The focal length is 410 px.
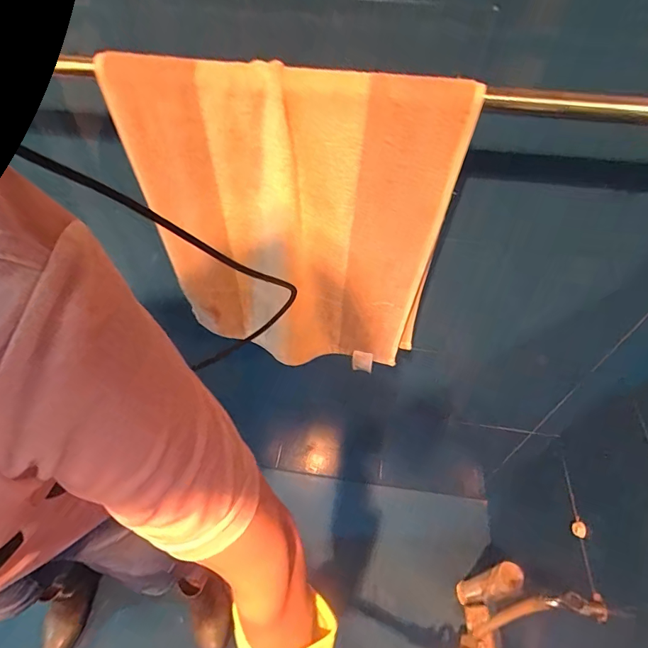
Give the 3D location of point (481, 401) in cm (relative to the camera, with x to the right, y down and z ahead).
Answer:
(34.9, 17.2, 91.0)

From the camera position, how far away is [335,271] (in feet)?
1.67

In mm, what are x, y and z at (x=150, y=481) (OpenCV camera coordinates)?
(-92, 83, 218)

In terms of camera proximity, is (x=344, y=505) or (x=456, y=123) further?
(x=344, y=505)

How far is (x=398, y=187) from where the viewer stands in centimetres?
40.2

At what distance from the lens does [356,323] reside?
1.875ft

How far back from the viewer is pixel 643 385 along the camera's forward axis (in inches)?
27.31

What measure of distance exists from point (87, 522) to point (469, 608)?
1013mm

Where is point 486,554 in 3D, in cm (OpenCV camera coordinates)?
(45.3, 64.6, 115.2)

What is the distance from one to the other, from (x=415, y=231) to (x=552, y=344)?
46.2 centimetres

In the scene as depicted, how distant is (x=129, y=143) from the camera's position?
16.28 inches

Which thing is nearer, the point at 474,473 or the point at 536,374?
the point at 536,374

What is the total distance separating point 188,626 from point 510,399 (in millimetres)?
958

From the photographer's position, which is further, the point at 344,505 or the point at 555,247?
the point at 344,505

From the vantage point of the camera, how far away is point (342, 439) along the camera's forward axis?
1.15m

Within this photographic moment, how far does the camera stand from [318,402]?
3.482 feet

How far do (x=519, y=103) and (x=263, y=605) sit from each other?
1.425ft

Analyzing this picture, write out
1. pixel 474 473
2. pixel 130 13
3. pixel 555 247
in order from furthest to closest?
pixel 474 473 → pixel 555 247 → pixel 130 13

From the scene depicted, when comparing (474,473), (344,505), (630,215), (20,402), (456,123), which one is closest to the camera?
(20,402)

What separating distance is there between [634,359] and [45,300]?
0.81 meters

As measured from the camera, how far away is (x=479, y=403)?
914mm

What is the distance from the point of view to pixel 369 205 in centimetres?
42.6

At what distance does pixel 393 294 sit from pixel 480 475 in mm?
788
